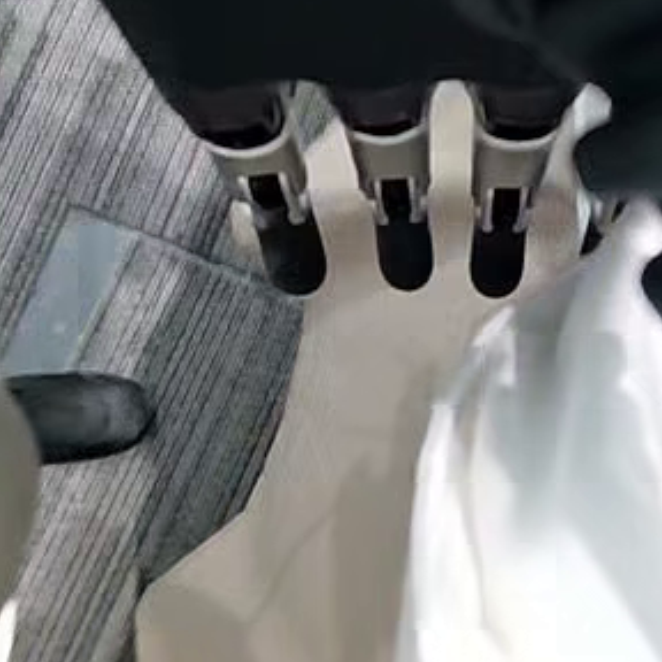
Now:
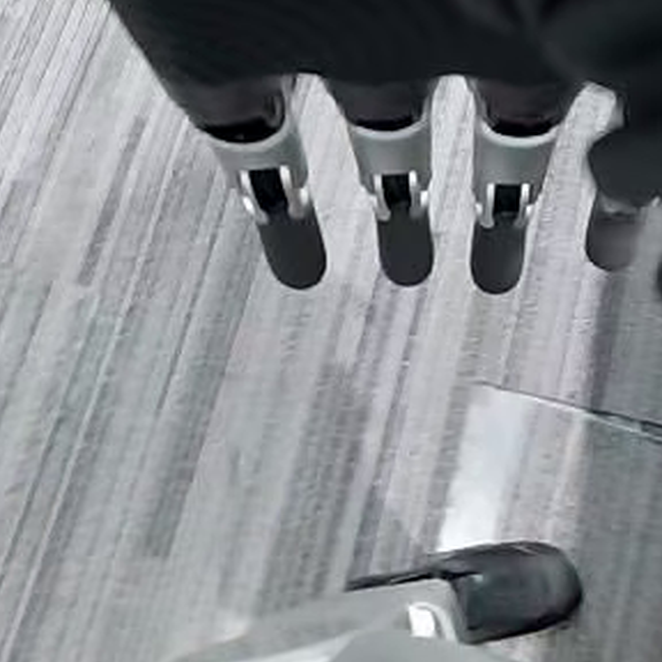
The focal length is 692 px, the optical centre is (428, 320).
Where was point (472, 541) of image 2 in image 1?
[41, 366]
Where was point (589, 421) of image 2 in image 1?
[195, 264]
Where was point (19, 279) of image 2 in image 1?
out of view
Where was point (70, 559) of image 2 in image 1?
out of view
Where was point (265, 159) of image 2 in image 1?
on the gripper
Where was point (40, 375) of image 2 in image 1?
out of view
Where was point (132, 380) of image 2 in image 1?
out of view
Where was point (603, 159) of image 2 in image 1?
on the gripper
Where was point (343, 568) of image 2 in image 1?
out of view
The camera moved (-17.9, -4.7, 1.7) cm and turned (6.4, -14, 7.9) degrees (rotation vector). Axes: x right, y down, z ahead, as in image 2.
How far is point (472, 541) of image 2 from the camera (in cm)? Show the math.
Same point in image 1: (41, 366)
Lens distortion: small
With the camera's turn undone = (41, 366) rotated by (-6.4, 14, -7.9) degrees = (249, 474)
Parallax in x = 249 − 472 = -223 px
Pixels from centre = 249 − 428 = -179 px
Depth = (focal length × move right − pixels from centre × move ahead) / parallax = (692 × (-17.9) − (-179) × 1.7) / (-223) = (-12386.8 − (-304.3)) / (-223) = -12082.5 / (-223) = 54.2 cm
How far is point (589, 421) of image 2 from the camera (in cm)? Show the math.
Same point in image 1: (195, 264)
Lens distortion: small
With the camera's turn undone = (195, 264) rotated by (-6.4, 14, -7.9) degrees = (372, 362)
Parallax in x = 372 − 589 = -217 px
Pixels from centre = 372 − 428 = -56 px
Depth = (focal length × move right − pixels from centre × move ahead) / parallax = (692 × (-17.9) − (-56) × 1.7) / (-217) = (-12386.8 − (-95.2)) / (-217) = -12291.6 / (-217) = 56.6 cm
